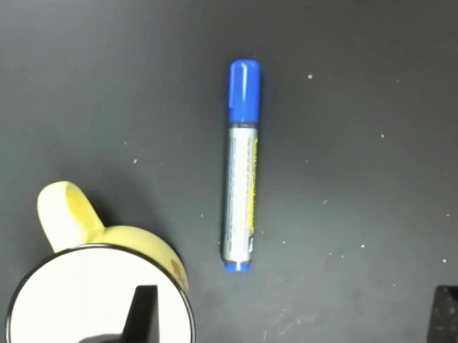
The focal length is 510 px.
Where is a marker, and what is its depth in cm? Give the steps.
Location: (241, 180)
Edge pixels: (236, 271), (245, 59)
Size in pixels = sqrt((245 - 236)**2 + (271 - 59)**2) = 212 px
Real size ~ 12.9 cm
Depth = focal length * real size / size in pixels = 510 * 12.9 / 212 = 31.0 cm
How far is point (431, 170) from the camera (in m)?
0.326
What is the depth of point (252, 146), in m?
0.306
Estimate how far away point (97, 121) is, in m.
0.317
